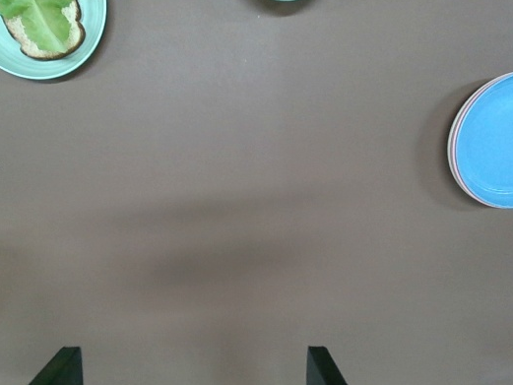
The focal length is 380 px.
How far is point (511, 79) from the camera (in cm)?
53.9
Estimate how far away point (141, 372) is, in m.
0.67
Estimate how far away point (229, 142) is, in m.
0.57
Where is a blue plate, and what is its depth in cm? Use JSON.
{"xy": [500, 137], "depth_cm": 57.0}
